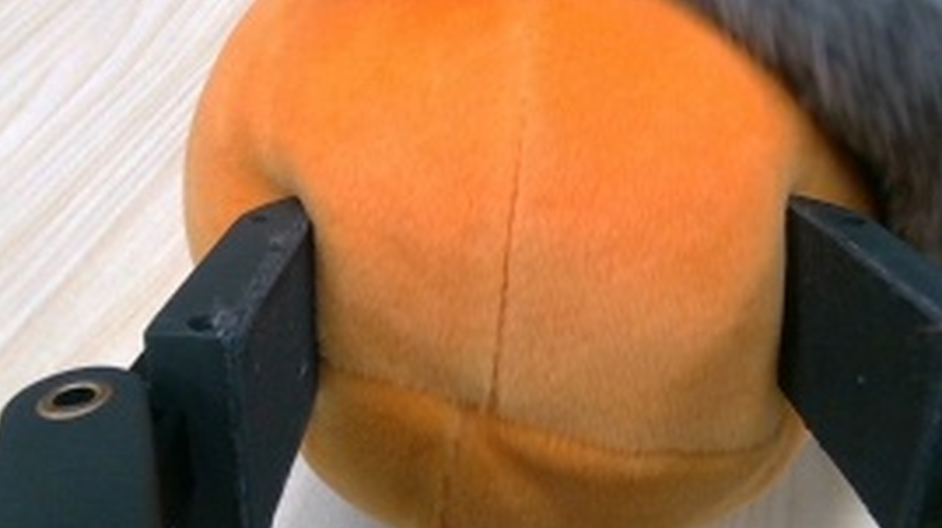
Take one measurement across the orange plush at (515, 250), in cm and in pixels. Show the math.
Physical size ≈ 8.1 cm
Edge pixels: (210, 81), (783, 398)
Apparent size = √((783 − 210)² + (398 − 81)²) = 655 px
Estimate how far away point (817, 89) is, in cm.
9.2
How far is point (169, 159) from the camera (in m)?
0.261
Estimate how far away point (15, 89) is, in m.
0.299
